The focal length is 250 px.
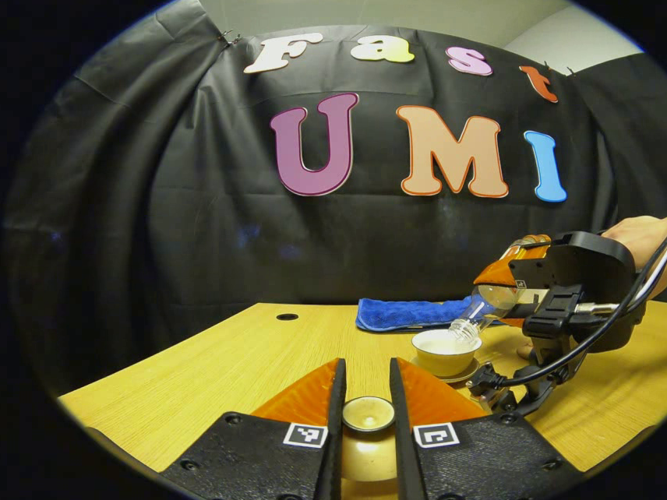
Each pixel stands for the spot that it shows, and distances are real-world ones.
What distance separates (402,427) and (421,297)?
24.95 inches

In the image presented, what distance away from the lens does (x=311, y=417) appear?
0.080 metres

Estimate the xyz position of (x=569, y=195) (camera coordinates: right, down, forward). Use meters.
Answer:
(0.781, -0.221, 0.536)

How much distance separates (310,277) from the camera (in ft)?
2.296

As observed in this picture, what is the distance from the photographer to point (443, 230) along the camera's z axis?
2.022 ft

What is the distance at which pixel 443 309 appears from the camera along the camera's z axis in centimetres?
45.2

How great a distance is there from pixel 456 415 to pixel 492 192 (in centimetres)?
69.5

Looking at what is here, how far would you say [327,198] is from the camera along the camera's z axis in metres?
0.652

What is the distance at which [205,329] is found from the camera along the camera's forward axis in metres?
0.632

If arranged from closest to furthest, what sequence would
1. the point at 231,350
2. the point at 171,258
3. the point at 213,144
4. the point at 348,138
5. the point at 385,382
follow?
the point at 385,382, the point at 231,350, the point at 348,138, the point at 171,258, the point at 213,144

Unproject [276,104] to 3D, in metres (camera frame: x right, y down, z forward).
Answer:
(-0.199, -0.517, 0.651)

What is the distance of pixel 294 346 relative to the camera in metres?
0.392

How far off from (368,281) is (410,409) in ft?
1.968

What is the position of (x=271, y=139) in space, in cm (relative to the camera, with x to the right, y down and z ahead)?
(-19.4, -36.9, 66.2)

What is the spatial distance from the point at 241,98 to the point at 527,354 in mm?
1055

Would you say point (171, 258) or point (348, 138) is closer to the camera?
point (348, 138)

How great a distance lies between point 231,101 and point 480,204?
0.877m

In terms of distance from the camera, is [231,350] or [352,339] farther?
[352,339]

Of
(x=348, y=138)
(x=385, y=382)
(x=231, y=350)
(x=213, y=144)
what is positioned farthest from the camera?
(x=213, y=144)

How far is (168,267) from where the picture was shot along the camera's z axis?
58.7 centimetres

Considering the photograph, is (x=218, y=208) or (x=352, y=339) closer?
(x=352, y=339)

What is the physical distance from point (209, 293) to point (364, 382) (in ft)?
1.826

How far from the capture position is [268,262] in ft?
2.298
